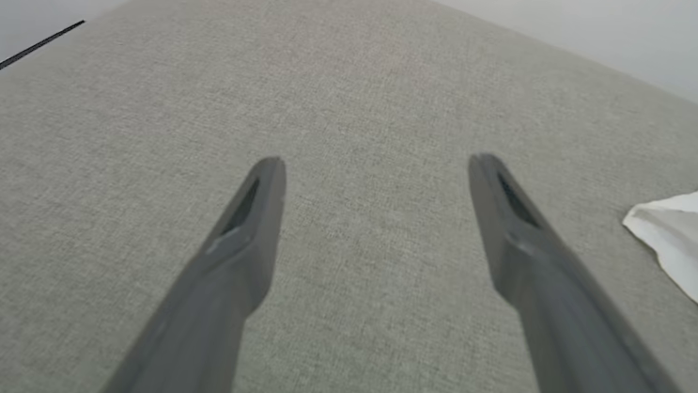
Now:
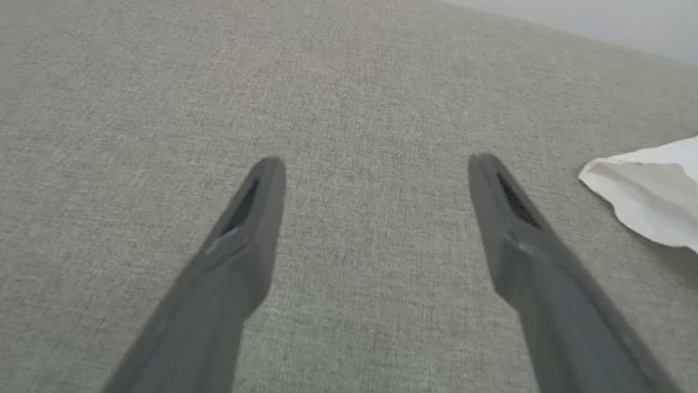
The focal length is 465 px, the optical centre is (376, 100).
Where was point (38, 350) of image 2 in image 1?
hidden
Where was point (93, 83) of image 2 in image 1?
[261, 59]
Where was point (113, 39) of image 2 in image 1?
[272, 27]
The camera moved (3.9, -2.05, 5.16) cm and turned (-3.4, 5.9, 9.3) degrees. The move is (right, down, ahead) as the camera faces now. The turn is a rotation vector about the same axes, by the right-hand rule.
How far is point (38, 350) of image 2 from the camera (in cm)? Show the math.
Match in image 1: hidden, so can't triangulate
Depth ≈ 14.7 cm
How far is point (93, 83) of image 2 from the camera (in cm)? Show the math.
Match in image 1: (261, 59)
Lens distortion: small
Corrected for the turn = (261, 59) rotated by (3.4, -5.9, -9.3) degrees = (200, 53)
Parallax in x = 200 - 93 = 107 px
Pixels from centre = 200 - 376 = -176 px
Depth = (focal length * move right - pixels from centre * move ahead) / parallax = (465 * 3.9 - (-176) * 5.16) / 107 = (1813.5 - (-908.16)) / 107 = 2721.66 / 107 = 25.4 cm
